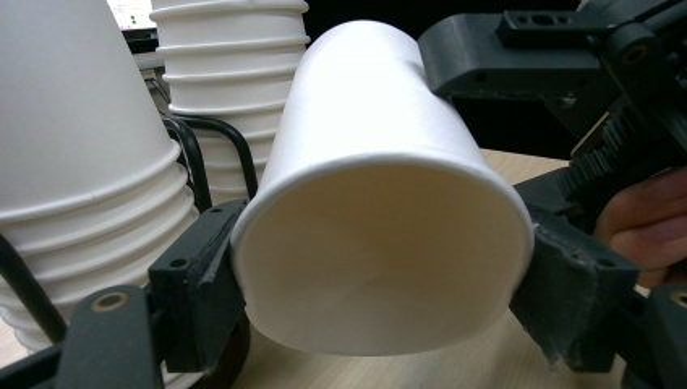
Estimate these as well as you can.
Checking: how far is the spot at pixel (x=590, y=234) from my camera right now (m)? Round it. Digits only. 0.15
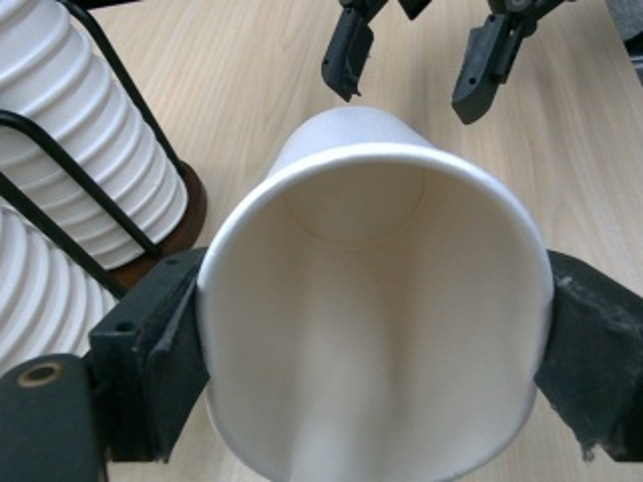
Checking: how far is the spot at pixel (x=374, y=95) from my camera right now (m)? Round it. Digits only. 0.32
